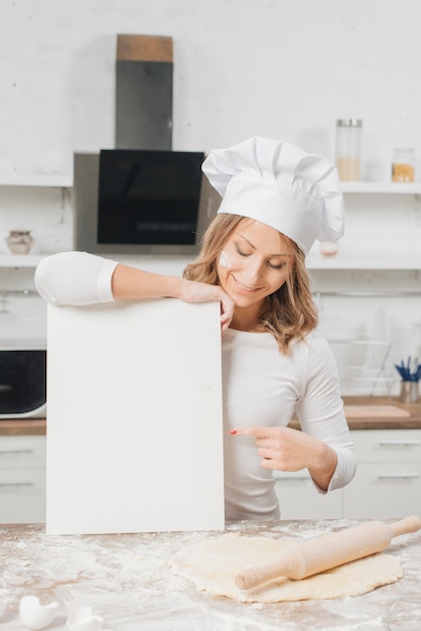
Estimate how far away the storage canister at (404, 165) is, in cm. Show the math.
Endpoints: (403, 148), (403, 182)
Physical span ≈ 14.1 cm
Apparent span = 182 - 148 = 34 px
Focal length ≈ 780 px
Depth = focal length * physical span / apparent span = 780 * 14.1 / 34 = 323.5 cm
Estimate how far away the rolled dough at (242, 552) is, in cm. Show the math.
Endpoints: (177, 553), (393, 583)
Physical span ≈ 32.5 cm
Apparent span = sqrt((393 - 177)^2 + (583 - 553)^2) = 218 px
Depth = focal length * physical span / apparent span = 780 * 32.5 / 218 = 116.3 cm
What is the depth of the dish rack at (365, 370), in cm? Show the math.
Endpoints: (329, 344), (390, 344)
Physical span ≈ 25.9 cm
Apparent span = 390 - 329 = 61 px
Depth = focal length * physical span / apparent span = 780 * 25.9 / 61 = 331.2 cm
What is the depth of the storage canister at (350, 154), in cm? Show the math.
Endpoints: (349, 118), (346, 181)
Physical span ≈ 25.1 cm
Apparent span = sqrt((349 - 346)^2 + (181 - 118)^2) = 63 px
Depth = focal length * physical span / apparent span = 780 * 25.1 / 63 = 310.8 cm
